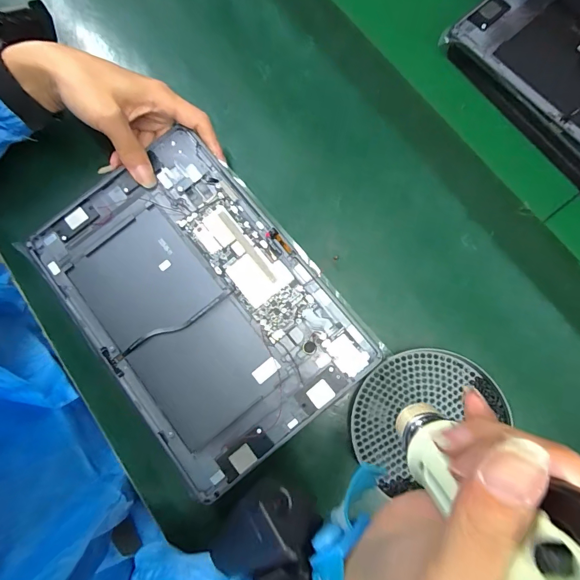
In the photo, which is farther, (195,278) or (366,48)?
(366,48)

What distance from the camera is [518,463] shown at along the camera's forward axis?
0.357 feet

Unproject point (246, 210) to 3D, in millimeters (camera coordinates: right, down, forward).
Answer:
(-35, -64, 312)

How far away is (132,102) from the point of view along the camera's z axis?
0.981 feet

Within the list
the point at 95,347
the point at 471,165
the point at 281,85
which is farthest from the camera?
the point at 281,85

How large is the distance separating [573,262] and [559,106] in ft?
0.44

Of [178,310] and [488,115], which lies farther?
[488,115]

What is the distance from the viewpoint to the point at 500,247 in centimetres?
31.5

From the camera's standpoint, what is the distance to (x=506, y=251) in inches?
12.39

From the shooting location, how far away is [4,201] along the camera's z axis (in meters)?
0.36

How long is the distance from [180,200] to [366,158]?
0.545ft

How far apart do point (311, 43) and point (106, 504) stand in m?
0.43

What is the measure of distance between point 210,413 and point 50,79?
276mm

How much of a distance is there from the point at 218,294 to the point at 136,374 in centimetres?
8.7

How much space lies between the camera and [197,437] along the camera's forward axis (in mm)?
283

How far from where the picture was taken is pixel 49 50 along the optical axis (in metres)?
0.29

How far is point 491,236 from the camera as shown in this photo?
0.32m

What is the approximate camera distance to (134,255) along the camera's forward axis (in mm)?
315

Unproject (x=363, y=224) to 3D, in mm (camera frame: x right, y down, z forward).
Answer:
(64, -57, 334)

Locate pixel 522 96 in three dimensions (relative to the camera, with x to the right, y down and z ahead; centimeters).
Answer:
(19.8, -16.5, 32.8)

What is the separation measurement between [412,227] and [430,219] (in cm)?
1.7

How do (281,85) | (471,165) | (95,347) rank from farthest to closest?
(281,85) > (471,165) > (95,347)

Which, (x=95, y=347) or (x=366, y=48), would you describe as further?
(x=366, y=48)
